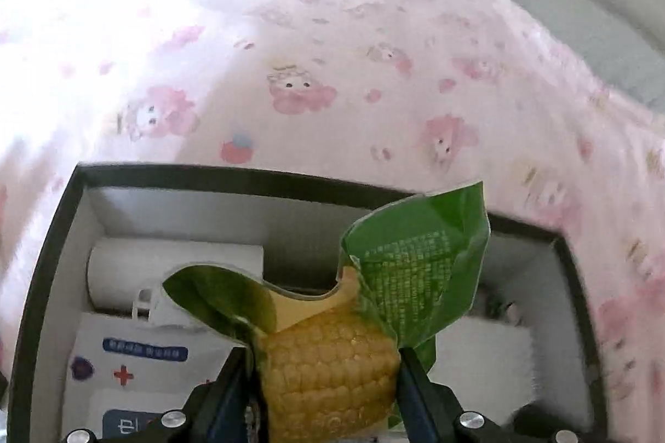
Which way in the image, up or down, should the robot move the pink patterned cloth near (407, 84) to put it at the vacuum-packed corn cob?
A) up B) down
B)

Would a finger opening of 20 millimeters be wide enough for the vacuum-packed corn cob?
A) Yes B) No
B)

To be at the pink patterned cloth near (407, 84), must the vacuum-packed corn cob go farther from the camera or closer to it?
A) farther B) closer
A)

